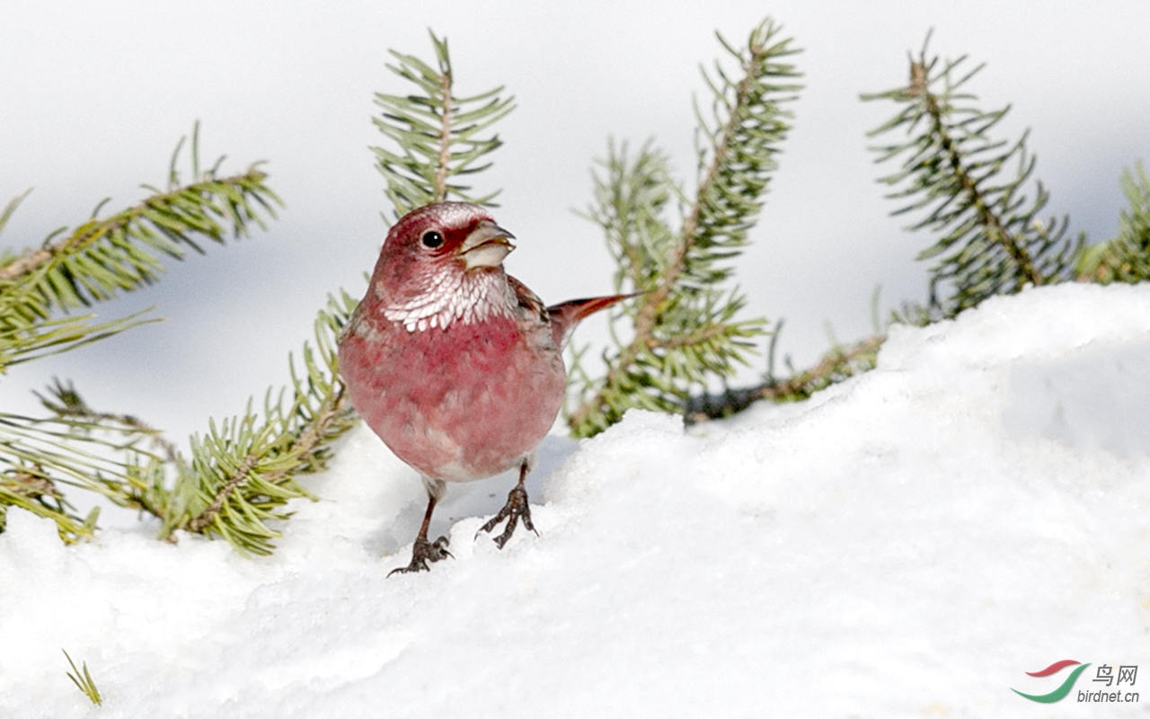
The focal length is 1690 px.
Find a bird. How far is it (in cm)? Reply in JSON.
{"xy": [459, 360], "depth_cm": 46.2}
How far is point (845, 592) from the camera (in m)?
0.390
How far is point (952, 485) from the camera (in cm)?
42.0
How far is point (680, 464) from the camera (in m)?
0.446
